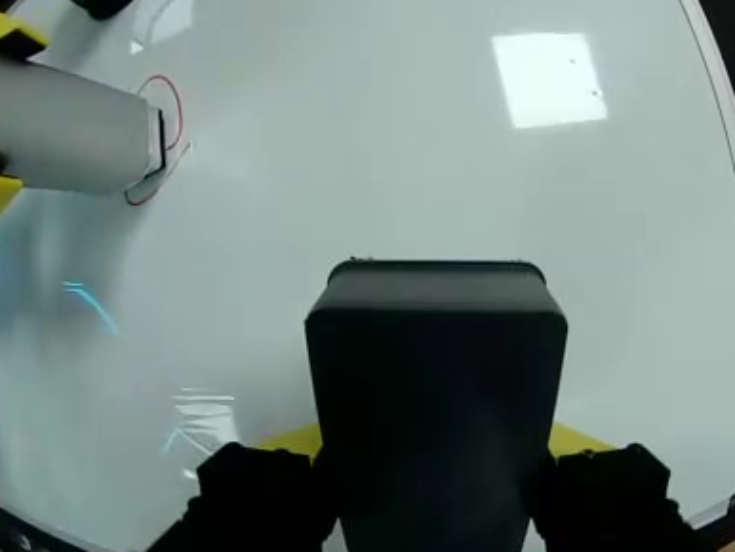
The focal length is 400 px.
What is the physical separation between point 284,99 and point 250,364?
13.6cm

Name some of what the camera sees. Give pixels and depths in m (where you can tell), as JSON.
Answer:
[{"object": "eraser", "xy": [438, 425], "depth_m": 0.077}, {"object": "probe", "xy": [4, 122]}]

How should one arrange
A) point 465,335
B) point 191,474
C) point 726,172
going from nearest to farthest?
point 465,335 → point 726,172 → point 191,474

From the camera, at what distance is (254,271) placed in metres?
0.20

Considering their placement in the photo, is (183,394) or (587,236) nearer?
(587,236)

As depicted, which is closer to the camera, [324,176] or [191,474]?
[324,176]

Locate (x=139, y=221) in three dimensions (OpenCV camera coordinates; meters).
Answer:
(-0.135, -0.031, 0.208)

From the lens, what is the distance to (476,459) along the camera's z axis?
7.9cm

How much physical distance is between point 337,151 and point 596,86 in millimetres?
134

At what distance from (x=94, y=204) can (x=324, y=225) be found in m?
0.16

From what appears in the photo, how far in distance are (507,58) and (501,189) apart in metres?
0.07

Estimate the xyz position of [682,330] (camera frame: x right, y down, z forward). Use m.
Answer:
(0.163, 0.030, 0.161)

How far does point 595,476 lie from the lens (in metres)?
0.07

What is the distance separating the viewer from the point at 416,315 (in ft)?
0.23

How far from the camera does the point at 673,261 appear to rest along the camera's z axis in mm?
160

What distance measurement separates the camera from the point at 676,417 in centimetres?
16.4

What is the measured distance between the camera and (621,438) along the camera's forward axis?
0.17m

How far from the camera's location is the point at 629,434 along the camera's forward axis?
170 mm
